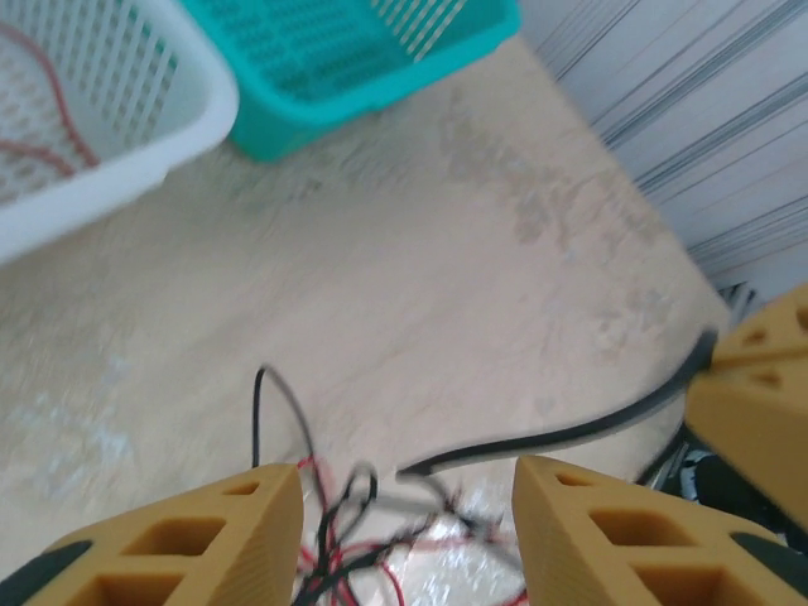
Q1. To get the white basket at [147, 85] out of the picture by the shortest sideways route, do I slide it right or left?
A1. left

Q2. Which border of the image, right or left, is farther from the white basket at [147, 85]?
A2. right

